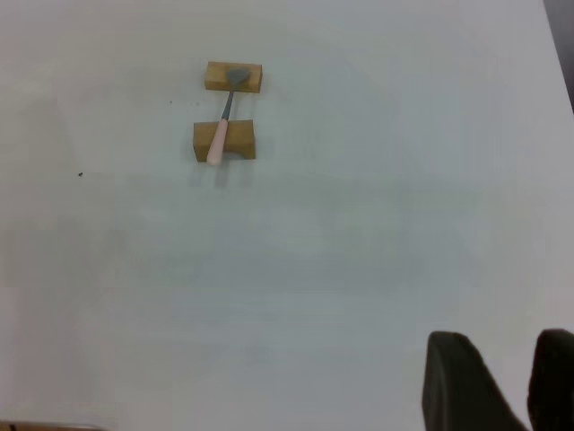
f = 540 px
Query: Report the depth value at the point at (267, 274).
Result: Close to 512mm.
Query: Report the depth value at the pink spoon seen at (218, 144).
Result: Close to 541mm.
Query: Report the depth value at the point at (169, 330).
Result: Close to 484mm.
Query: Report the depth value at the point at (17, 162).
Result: Close to 565mm.
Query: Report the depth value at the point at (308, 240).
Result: Close to 530mm.
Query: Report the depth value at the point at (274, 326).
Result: Close to 488mm.
